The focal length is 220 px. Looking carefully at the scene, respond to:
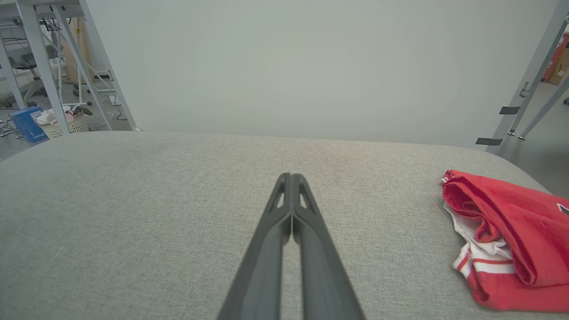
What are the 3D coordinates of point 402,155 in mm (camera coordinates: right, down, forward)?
(219, -7, 399)

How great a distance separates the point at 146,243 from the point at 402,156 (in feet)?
1.363

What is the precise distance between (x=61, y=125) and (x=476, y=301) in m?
1.611

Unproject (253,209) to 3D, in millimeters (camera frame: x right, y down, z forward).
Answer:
(-39, 64, 282)

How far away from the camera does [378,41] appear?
1.697 feet

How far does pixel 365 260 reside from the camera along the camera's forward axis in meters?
0.221

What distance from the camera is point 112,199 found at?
306mm

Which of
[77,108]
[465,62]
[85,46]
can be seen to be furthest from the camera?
[85,46]

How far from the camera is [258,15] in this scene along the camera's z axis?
540 mm

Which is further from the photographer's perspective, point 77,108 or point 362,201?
point 77,108

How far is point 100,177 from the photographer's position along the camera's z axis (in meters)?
0.352

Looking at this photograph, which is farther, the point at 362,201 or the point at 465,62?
the point at 465,62

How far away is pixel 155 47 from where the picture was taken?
641 millimetres

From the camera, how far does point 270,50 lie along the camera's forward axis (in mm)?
581

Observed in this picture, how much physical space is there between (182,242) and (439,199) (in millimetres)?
333

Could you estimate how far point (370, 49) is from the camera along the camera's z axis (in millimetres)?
530

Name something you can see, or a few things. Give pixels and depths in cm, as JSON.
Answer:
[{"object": "garment", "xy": [511, 240], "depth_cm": 19.6}]

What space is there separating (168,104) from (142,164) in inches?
17.53
